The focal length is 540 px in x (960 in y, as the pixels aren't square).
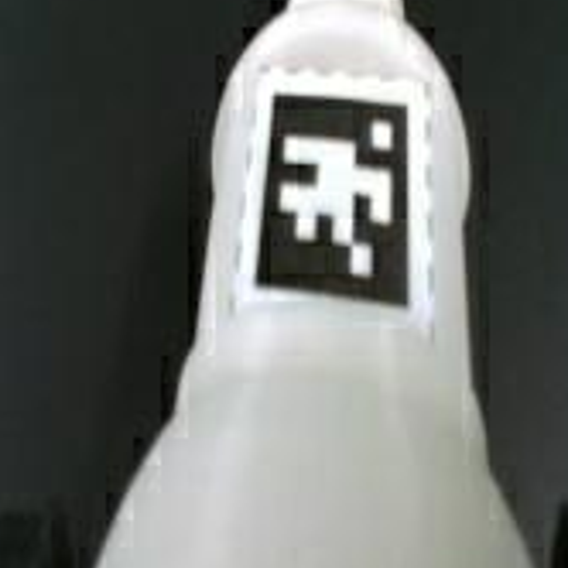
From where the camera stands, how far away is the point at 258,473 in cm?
5.3

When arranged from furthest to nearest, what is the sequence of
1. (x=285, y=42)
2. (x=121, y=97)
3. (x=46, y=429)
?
(x=121, y=97) → (x=46, y=429) → (x=285, y=42)

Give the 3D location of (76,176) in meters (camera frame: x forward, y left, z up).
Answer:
(0.123, 0.047, 0.014)

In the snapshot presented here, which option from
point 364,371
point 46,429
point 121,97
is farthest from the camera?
point 121,97

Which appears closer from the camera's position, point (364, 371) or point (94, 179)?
point (364, 371)

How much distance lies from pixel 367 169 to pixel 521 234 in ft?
0.216

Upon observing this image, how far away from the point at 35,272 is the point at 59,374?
0.015 metres

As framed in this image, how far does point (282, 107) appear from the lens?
0.080 meters

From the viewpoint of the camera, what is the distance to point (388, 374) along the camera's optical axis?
0.062m

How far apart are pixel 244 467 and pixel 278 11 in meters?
0.097

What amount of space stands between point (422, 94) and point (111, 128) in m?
0.077

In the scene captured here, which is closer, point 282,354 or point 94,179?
point 282,354

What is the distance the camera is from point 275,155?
77 mm

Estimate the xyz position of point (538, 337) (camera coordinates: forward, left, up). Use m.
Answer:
(0.120, -0.056, -0.007)

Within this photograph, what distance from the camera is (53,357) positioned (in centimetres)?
11.2

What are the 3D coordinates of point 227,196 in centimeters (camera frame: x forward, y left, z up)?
(7.7, 0.8, 0.7)

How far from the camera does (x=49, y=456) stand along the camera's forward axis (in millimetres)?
107

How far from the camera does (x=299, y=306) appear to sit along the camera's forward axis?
0.068 metres

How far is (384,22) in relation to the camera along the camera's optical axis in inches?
3.15

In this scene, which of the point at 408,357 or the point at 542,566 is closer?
the point at 408,357

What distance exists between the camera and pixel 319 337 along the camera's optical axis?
64mm

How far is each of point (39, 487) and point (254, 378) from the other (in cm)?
6.5

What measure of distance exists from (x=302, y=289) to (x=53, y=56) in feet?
0.294
